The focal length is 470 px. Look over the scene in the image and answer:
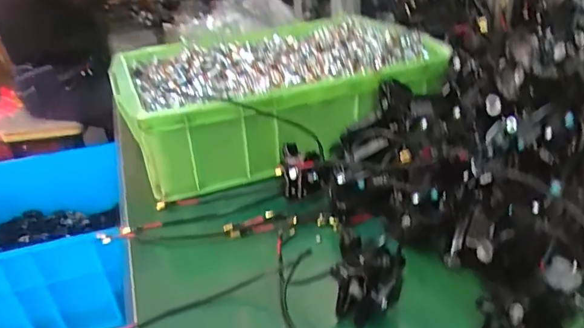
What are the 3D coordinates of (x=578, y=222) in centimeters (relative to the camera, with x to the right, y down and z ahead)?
(23.5, 4.8, 38.4)

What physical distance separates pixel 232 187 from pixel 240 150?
0.163 feet

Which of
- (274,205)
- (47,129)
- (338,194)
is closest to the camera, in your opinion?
(338,194)

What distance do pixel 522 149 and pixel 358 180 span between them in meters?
0.16

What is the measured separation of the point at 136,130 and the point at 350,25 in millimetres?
385

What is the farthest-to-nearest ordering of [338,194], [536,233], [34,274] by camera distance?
1. [34,274]
2. [338,194]
3. [536,233]

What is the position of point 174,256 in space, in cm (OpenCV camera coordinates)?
(-12.4, 9.8, 49.6)

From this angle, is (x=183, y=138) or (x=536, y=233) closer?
(x=536, y=233)

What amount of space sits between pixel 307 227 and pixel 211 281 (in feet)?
0.40

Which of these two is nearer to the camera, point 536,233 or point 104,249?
point 536,233

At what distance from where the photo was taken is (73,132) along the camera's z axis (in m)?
1.38

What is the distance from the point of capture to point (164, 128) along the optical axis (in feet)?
1.66

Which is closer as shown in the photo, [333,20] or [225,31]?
[333,20]

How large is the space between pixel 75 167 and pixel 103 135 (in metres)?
0.35

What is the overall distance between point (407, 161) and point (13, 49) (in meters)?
1.27

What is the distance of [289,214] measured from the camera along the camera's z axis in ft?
1.62

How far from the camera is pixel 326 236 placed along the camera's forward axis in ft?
1.61

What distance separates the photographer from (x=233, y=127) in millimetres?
530

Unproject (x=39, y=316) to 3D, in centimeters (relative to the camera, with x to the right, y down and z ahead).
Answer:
(-42.1, 25.4, 78.4)

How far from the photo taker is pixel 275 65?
2.097 feet

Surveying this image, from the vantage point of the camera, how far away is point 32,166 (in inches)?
41.35

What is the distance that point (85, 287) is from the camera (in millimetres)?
788

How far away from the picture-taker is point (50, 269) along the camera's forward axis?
77.6cm
